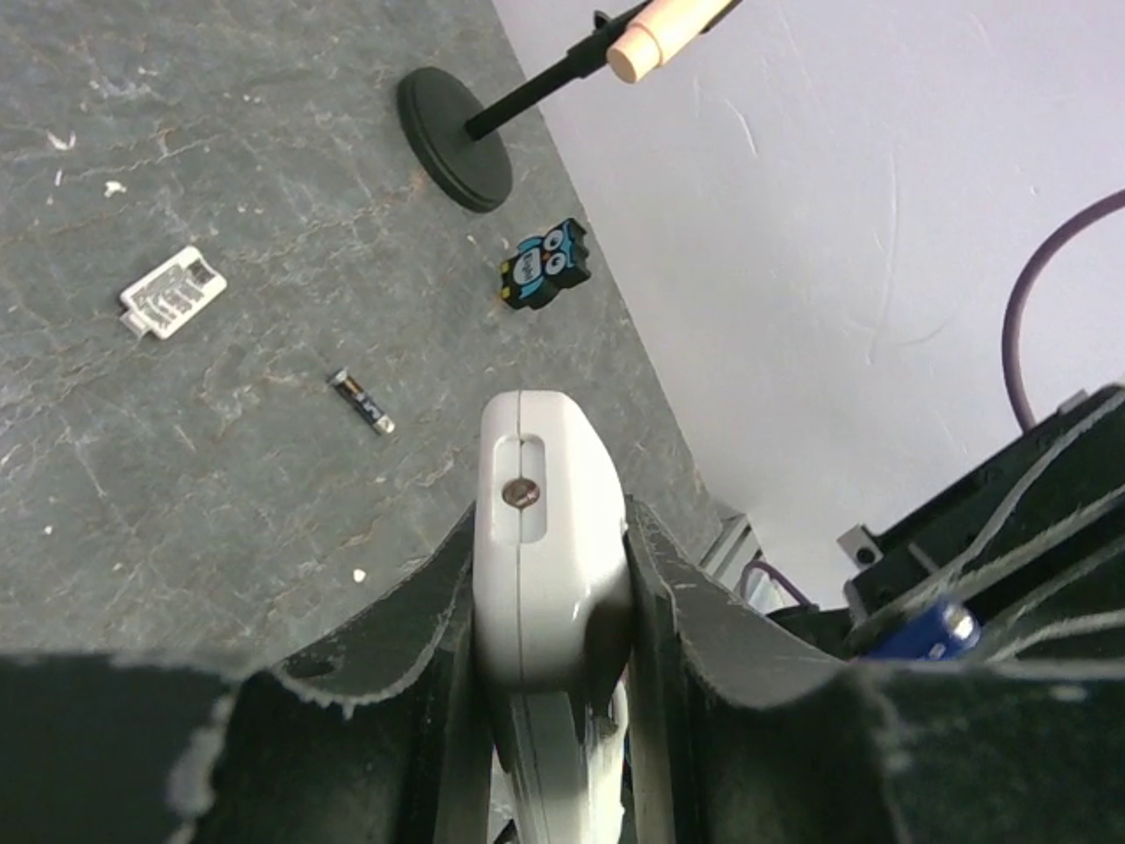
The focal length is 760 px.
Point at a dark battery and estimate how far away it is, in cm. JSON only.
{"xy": [341, 382], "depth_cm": 39.3}
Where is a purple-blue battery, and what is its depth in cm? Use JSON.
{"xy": [943, 632], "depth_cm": 15.7}
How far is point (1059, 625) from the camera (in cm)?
17.7
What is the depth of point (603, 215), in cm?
82.2
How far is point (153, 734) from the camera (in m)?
0.033
